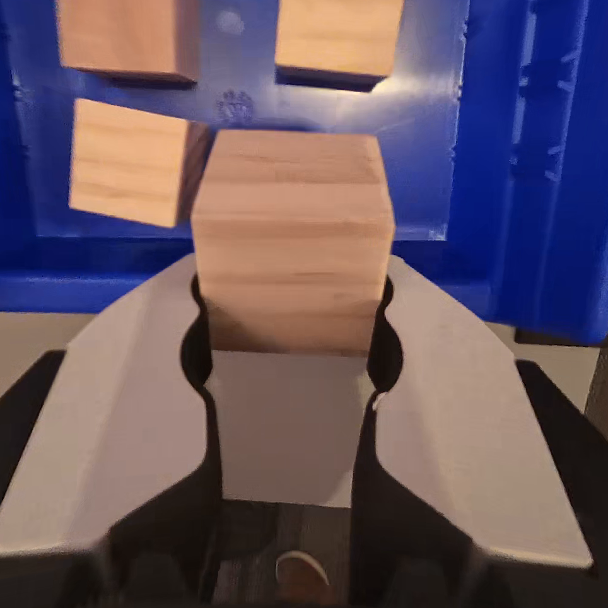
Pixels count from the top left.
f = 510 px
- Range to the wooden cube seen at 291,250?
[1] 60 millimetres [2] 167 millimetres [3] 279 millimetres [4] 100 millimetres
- [4]
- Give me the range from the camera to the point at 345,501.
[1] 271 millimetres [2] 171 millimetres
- [1]
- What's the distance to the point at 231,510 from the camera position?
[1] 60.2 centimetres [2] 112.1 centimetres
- [2]
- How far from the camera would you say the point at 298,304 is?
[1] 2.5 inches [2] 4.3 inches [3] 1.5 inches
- [2]
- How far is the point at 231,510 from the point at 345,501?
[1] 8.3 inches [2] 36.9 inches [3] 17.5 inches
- [2]
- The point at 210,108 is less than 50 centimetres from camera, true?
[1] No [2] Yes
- [2]
